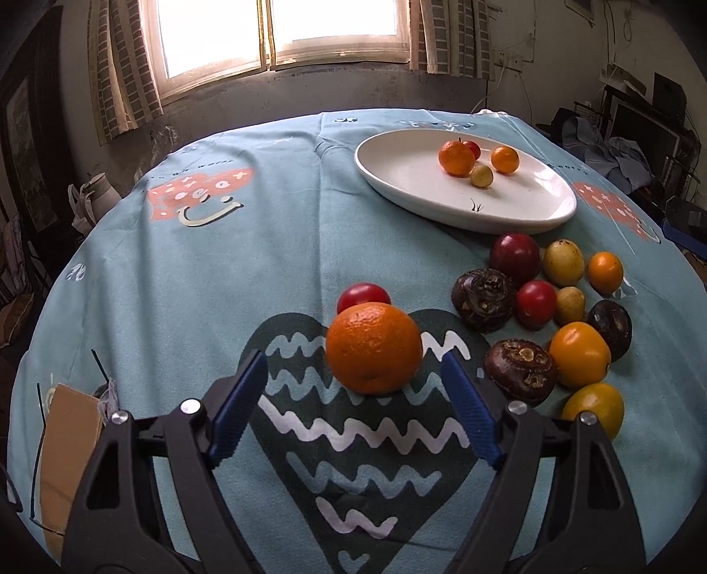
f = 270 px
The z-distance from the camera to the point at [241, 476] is 9.6 cm.
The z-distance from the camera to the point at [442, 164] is 29.1 cm.
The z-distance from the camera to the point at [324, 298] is 17.4 cm.
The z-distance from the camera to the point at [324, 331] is 15.7 cm.
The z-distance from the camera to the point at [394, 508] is 8.8 cm.
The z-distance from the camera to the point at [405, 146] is 33.1 cm.
